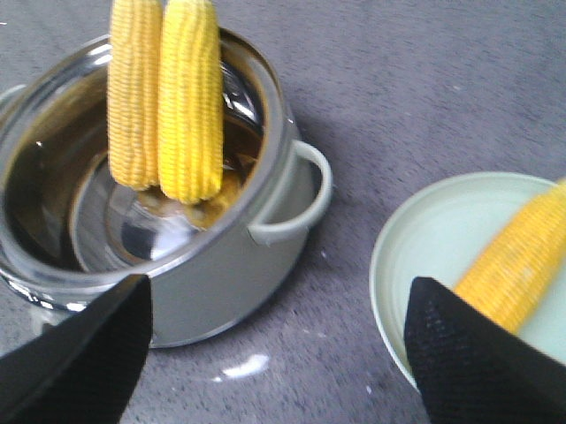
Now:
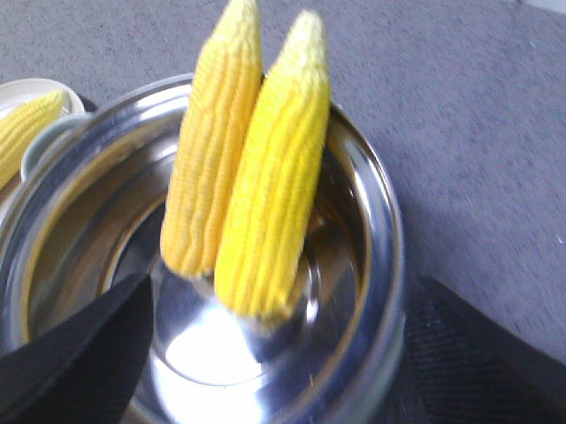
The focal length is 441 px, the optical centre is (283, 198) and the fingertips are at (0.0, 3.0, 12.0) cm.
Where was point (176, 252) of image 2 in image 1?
[124, 164]
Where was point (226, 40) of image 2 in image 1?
out of view
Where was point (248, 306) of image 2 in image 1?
[190, 189]
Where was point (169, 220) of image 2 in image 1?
[113, 140]
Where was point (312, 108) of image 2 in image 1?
[203, 21]
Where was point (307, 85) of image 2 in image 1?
[195, 5]
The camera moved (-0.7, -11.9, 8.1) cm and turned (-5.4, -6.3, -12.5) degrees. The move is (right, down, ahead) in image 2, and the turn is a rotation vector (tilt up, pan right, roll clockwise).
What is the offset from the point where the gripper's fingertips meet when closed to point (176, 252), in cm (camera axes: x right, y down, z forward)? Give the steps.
Match in image 1: (124, 164)
Lens distortion: small
Corrected for the turn = (124, 164) rotated by (5.4, 6.3, 12.5) degrees = (190, 96)
Parallax in y = 96 − 252 = -156 px
Pixels from centre = 96 − 198 = -102 px
Depth = (focal length × move down − pixels from centre × move ahead) ÷ parallax = (441 × (-11.9) − (-102) × 8.1) ÷ (-156) = (-5247.9 − (-826.2)) ÷ (-156) = -4421.7 ÷ (-156) = 28.3 cm
Right of the camera = (x − centre x) × depth ÷ focal length = (176 − 283) × 28.3 ÷ 441 = -6.9 cm
Down from the camera = (y − centre y) × depth ÷ focal length = (252 − 198) × 28.3 ÷ 441 = 3.5 cm
From the fingertips = (right, down, depth) − fingertips = (-6.9, 3.5, 28.3) − (0.0, 3.0, 12.0) = (-6.9, 0.5, 16.3) cm
Between the fingers? no
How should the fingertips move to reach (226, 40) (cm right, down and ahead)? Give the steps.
Match in image 1: out of view, so can't triangulate
Estimated depth ≈ 25.1 cm
Right of the camera = (x − centre x) × depth ÷ focal length = (226 − 283) × 25.1 ÷ 441 = -3.2 cm
Down from the camera = (y − centre y) × depth ÷ focal length = (40 − 198) × 25.1 ÷ 441 = -9.0 cm
From the fingertips = (right, down, depth) − fingertips = (-3.2, -9.0, 25.1) − (0.0, 3.0, 12.0) = (-3.2, -12.0, 13.1) cm
Between the fingers? no
